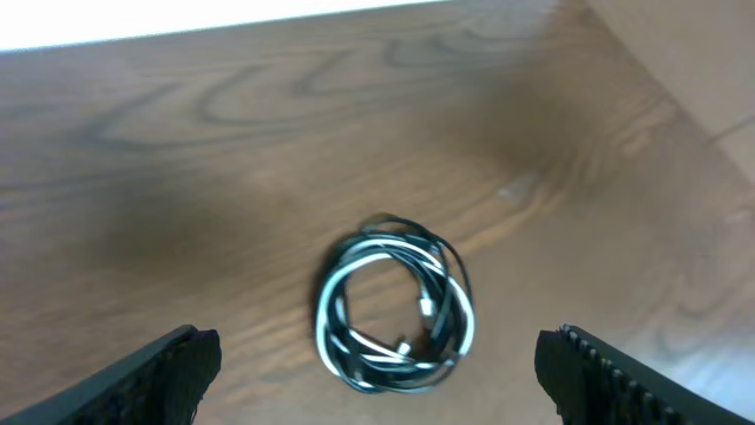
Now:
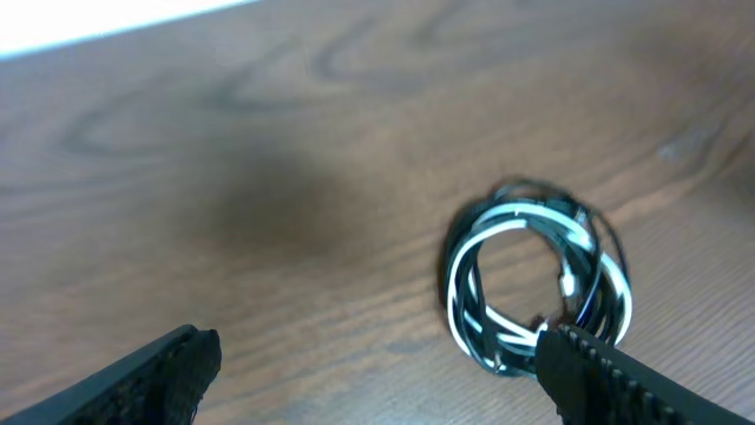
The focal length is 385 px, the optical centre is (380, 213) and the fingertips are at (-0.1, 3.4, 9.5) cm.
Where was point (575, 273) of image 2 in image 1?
[431, 296]
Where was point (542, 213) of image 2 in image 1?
[403, 245]
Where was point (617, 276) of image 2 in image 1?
[463, 299]
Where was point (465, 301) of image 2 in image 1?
[335, 328]
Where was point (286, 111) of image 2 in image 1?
[165, 150]
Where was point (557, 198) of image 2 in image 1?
[414, 234]
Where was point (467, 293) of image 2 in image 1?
[336, 320]
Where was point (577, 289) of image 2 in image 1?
[433, 311]
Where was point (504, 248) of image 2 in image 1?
[372, 277]
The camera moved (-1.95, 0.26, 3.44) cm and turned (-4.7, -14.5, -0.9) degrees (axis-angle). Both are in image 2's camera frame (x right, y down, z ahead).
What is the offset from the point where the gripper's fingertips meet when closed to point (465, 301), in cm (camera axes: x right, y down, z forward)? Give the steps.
In image 1: (335, 328)
Lens distortion: small
Corrected for the turn = (335, 328) rotated by (4.7, 14.5, 0.9) degrees = (431, 294)
Parallax in x = 431 - 465 = -34 px
Pixels from centre = 431 - 380 = 51 px
Depth = (focal length * move right - pixels from centre * move ahead) / parallax = (385 * (-1.95) - 51 * 3.44) / (-34) = (-750.75 - 175.44) / (-34) = -926.19 / (-34) = 27.2 cm
Right of the camera = (x - centre x) * depth / focal length = (465 - 380) * 27.2 / 385 = 6.0 cm
Down from the camera = (y - centre y) * depth / focal length = (301 - 213) * 27.2 / 385 = 6.2 cm
Offset = (right, down, depth) - fingertips = (6.0, 6.2, 27.2) - (-0.1, 3.4, 9.5) = (6.1, 2.8, 17.7) cm
Between the fingers? no
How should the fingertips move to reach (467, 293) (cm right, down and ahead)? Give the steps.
In image 1: (336, 320)
Lens distortion: small
Corrected for the turn = (336, 320) rotated by (4.7, 14.5, 0.9) degrees = (433, 287)
Parallax in x = 433 - 467 = -34 px
Pixels from centre = 433 - 380 = 53 px
Depth = (focal length * move right - pixels from centre * move ahead) / parallax = (385 * (-1.95) - 53 * 3.44) / (-34) = (-750.75 - 182.32) / (-34) = -933.07 / (-34) = 27.4 cm
Right of the camera = (x - centre x) * depth / focal length = (467 - 380) * 27.4 / 385 = 6.2 cm
Down from the camera = (y - centre y) * depth / focal length = (293 - 213) * 27.4 / 385 = 5.7 cm
Offset = (right, down, depth) - fingertips = (6.2, 5.7, 27.4) - (-0.1, 3.4, 9.5) = (6.3, 2.3, 17.9) cm
Between the fingers? no
